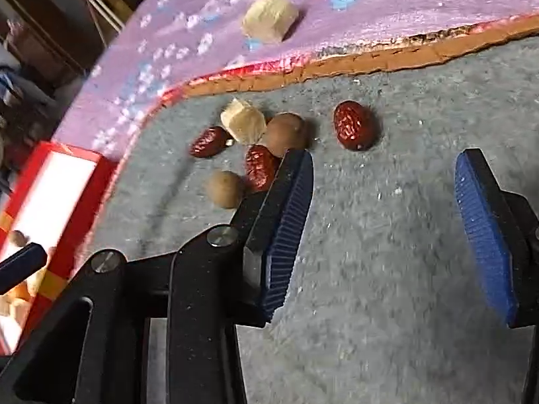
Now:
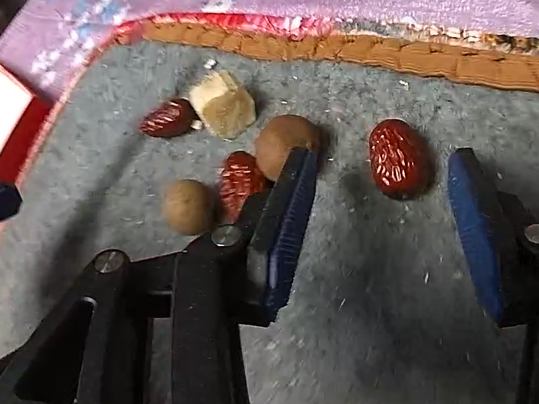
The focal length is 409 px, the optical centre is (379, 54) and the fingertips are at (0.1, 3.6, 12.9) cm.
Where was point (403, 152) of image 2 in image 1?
[351, 116]
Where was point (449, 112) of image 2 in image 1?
[387, 91]
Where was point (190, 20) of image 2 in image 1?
[216, 77]
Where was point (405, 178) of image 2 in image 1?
[354, 132]
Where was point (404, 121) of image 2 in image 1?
[358, 103]
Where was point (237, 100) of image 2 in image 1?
[252, 115]
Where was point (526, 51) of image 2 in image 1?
[433, 40]
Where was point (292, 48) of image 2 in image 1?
[286, 78]
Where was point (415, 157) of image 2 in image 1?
[362, 119]
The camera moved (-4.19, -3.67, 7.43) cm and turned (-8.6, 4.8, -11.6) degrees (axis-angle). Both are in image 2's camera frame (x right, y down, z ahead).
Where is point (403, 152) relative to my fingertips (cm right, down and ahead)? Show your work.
Match in image 1: (351, 116)
Lens distortion: small
Without the rotation = (351, 116) rotated by (8.6, -4.8, 11.6) degrees = (311, 44)
Shift in y = 44 - 152 = -108 px
Pixels from centre = 44 - 54 = -10 px
Depth = (focal length * move down - pixels from centre * move ahead) / shift = (409 * (-3.67) - (-10) * 7.43) / (-108) = (-1501.03 - (-74.3)) / (-108) = -1426.73 / (-108) = 13.2 cm
Right of the camera = (x - centre x) * depth / focal length = (403 - 379) * 13.2 / 409 = 0.8 cm
Down from the camera = (y - centre y) * depth / focal length = (152 - 54) * 13.2 / 409 = 3.2 cm
Offset = (right, down, depth) - fingertips = (0.8, 3.2, 13.2) - (0.1, 3.6, 12.9) = (0.7, -0.4, 0.3) cm
If I closed now, would that point be between the fingertips? yes
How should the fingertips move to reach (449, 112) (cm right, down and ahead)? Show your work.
Match in image 1: (387, 91)
Lens distortion: small
Without the rotation = (387, 91) rotated by (8.6, -4.8, 11.6) degrees = (351, 27)
Shift in x = 351 - 449 = -98 px
Pixels from centre = 351 - 379 = -28 px
Depth = (focal length * move right - pixels from centre * move ahead) / shift = (409 * (-4.19) - (-28) * 7.43) / (-98) = (-1713.71 - (-208.04)) / (-98) = -1505.67 / (-98) = 15.4 cm
Right of the camera = (x - centre x) * depth / focal length = (449 - 379) * 15.4 / 409 = 2.6 cm
Down from the camera = (y - centre y) * depth / focal length = (112 - 54) * 15.4 / 409 = 2.2 cm
Offset = (right, down, depth) - fingertips = (2.6, 2.2, 15.4) - (0.1, 3.6, 12.9) = (2.5, -1.4, 2.5) cm
If I closed now, would that point be between the fingertips? no
